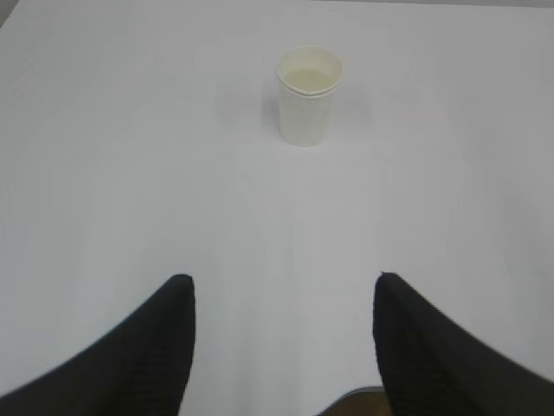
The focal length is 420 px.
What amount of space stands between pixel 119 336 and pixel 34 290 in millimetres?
324

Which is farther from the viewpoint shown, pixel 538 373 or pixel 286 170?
pixel 286 170

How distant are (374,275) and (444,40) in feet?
1.326

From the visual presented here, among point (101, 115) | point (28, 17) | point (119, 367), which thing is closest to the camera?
point (119, 367)

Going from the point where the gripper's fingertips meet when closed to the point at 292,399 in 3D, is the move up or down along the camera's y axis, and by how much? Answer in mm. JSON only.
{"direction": "down", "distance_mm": 115}

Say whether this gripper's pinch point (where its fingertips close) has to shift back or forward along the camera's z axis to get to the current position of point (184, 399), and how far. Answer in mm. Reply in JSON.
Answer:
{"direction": "forward", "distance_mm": 192}

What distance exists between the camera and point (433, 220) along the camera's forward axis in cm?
41.8

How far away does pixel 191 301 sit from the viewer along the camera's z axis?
0.116 metres

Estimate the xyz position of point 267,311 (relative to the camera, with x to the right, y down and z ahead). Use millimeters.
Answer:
(-8, 98, 354)

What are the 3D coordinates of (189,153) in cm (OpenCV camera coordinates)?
(-9.4, -4.3, 45.7)

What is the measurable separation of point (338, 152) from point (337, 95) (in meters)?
0.097

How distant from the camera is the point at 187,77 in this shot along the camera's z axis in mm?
536

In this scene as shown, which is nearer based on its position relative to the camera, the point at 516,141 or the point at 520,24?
the point at 516,141

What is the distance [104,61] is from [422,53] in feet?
1.392

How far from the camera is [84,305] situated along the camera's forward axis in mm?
351

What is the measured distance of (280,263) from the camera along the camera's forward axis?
0.382 metres

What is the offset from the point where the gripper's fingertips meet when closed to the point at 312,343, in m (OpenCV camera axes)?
(0.026, 0.083, 0.220)

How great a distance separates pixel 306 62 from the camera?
0.445 m

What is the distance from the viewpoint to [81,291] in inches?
14.09

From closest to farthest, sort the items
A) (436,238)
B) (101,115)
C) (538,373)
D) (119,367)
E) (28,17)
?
1. (119,367)
2. (538,373)
3. (436,238)
4. (101,115)
5. (28,17)

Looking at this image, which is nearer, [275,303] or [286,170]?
[275,303]

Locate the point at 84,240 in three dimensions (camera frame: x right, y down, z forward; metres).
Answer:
(-0.174, 0.042, 0.387)

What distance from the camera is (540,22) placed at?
657 mm

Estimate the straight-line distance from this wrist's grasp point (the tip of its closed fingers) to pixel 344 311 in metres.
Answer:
0.251

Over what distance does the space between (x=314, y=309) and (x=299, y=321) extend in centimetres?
1.6

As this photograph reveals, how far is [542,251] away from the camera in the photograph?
40.2 centimetres
